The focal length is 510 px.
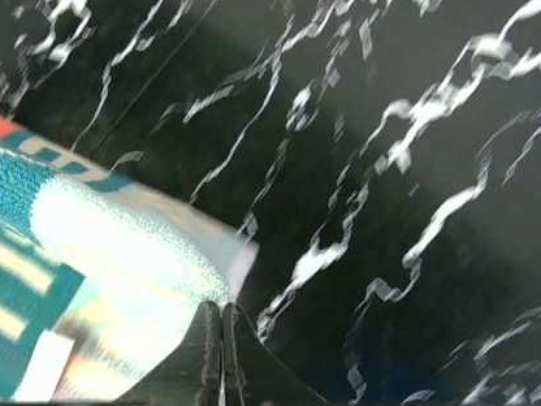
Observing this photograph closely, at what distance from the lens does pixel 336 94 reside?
27.1 centimetres

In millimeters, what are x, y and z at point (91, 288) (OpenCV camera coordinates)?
(-90, 43, 247)

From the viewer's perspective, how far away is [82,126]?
26.7 cm

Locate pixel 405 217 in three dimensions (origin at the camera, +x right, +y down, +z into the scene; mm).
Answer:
(67, 8, 263)

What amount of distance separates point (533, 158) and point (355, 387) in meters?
0.14

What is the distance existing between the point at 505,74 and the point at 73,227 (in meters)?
0.23

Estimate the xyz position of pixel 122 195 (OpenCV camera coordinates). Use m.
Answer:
(-0.045, -0.002, 0.152)

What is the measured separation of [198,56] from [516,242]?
18.7cm

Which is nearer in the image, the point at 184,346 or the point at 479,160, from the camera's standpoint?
the point at 184,346

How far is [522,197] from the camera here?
0.27 metres

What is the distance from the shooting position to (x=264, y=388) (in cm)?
8.4

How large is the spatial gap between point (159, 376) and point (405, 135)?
0.21 metres

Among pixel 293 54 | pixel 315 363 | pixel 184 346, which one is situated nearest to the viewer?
pixel 184 346

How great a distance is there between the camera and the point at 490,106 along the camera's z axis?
0.27 meters

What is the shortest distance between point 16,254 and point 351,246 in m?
0.17

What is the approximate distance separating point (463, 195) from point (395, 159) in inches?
1.50

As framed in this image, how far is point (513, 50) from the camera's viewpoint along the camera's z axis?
27.5 cm

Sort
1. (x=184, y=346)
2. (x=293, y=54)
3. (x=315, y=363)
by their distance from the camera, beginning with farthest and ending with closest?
(x=293, y=54) > (x=315, y=363) > (x=184, y=346)

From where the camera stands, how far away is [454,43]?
275 millimetres

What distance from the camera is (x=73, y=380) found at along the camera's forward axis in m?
0.24

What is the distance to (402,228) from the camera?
262 millimetres

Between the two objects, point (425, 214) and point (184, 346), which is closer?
point (184, 346)
